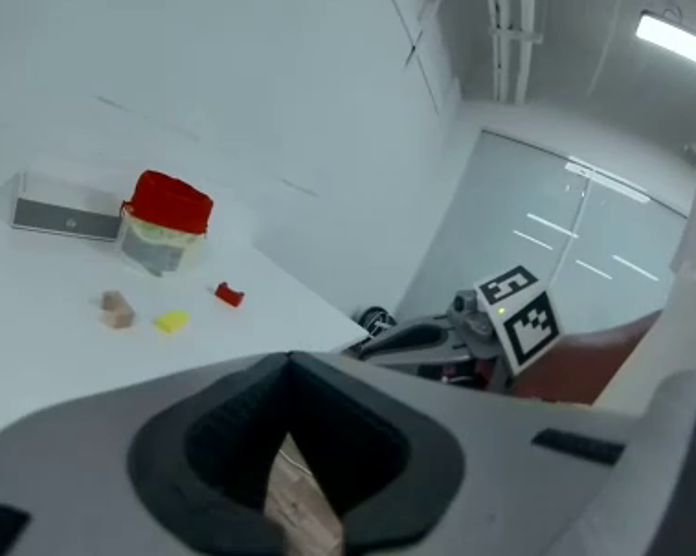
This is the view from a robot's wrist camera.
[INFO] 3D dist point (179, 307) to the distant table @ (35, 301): 9.8 in
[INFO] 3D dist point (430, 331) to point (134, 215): 21.7 in
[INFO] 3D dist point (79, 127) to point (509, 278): 33.0 in
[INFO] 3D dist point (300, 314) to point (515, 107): 110.6 in
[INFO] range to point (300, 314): 29.3 in
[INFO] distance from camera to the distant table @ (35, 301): 9.7 in
